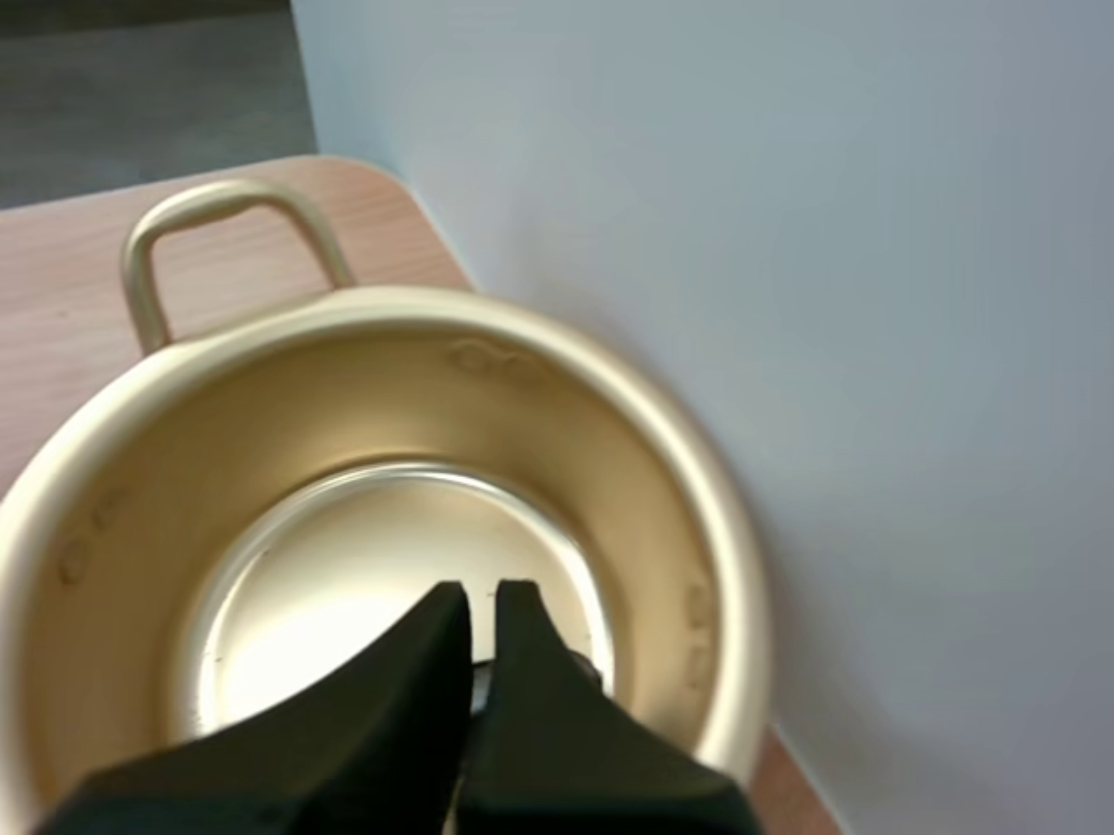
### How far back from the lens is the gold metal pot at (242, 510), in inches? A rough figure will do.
8

